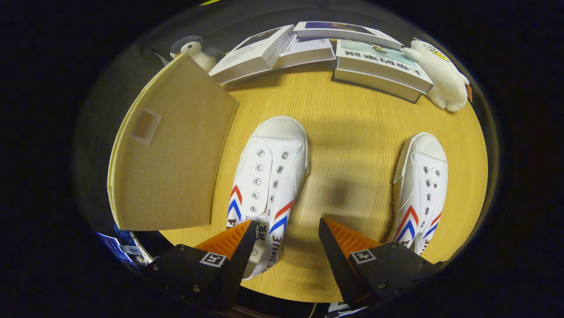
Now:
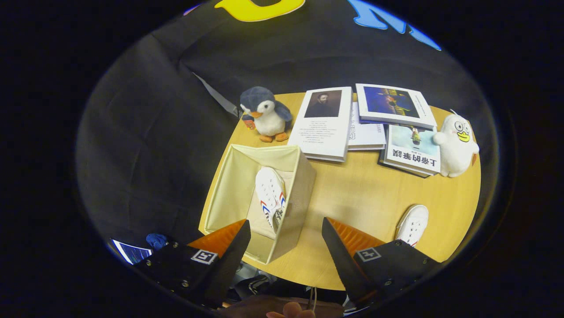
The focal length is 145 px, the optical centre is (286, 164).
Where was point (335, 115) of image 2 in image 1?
[267, 38]
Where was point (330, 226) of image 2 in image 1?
on the gripper
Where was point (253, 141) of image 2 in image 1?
hidden
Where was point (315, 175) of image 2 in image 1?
[235, 106]
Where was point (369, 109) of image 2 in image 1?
[307, 27]
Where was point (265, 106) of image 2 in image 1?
[189, 46]
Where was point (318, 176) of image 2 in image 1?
[240, 106]
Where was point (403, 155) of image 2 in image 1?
[364, 56]
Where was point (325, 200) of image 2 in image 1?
[249, 135]
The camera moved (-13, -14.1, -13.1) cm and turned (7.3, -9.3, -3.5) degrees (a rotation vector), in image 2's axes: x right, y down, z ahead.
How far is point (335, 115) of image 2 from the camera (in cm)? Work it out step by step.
In image 1: (267, 38)
Lens distortion: too large to triangulate
Depth ≈ 37.0 cm
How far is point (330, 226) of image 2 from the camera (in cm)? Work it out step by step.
In image 1: it moves with the camera, so can't triangulate
Depth ≈ 12.7 cm
